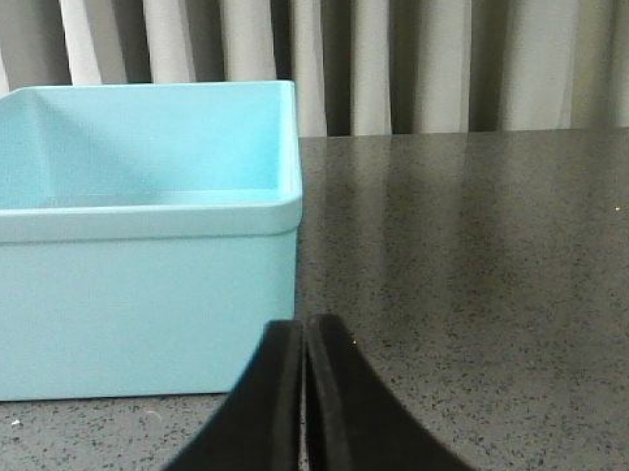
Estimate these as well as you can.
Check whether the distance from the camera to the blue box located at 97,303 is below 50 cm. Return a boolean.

True

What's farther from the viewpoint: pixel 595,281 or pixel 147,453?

Pixel 595,281.

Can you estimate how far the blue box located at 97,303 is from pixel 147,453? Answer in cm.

Approximately 6.8 cm.

